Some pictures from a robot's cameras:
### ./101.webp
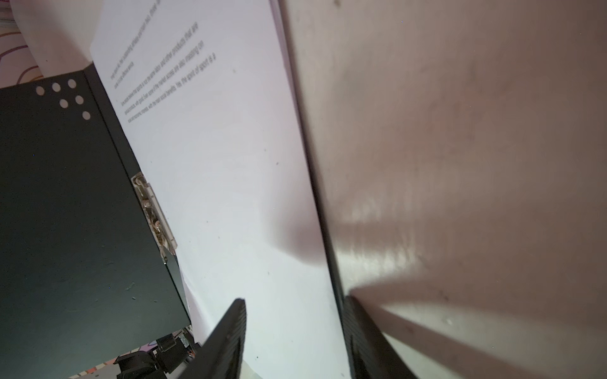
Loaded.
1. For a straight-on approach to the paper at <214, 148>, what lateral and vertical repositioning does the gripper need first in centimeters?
left 4.1 and up 5.5
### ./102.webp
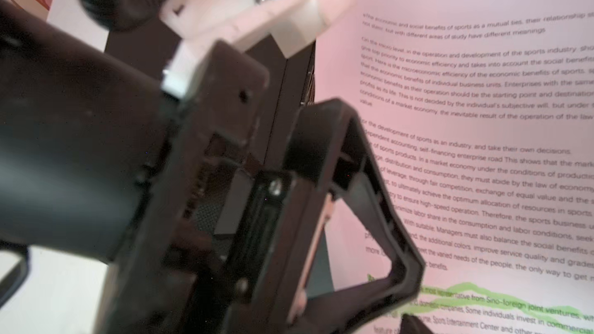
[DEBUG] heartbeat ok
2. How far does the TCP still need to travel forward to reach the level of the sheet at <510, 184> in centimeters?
8.3
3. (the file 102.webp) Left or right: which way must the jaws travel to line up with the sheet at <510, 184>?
right
